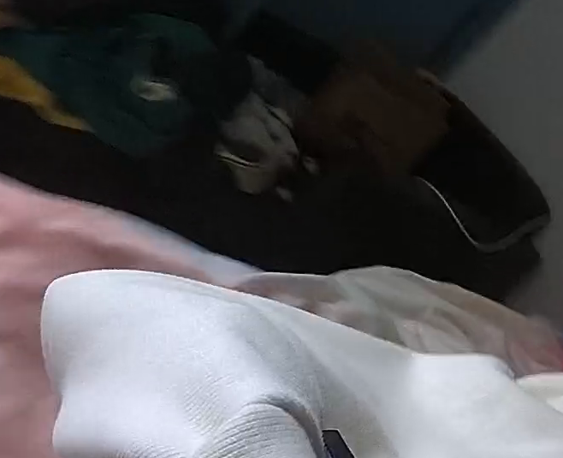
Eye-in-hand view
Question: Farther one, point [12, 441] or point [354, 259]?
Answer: Point [354, 259]

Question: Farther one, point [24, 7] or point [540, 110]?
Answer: Point [540, 110]

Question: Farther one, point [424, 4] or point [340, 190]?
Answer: Point [424, 4]

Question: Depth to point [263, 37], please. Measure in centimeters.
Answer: 160.7 cm

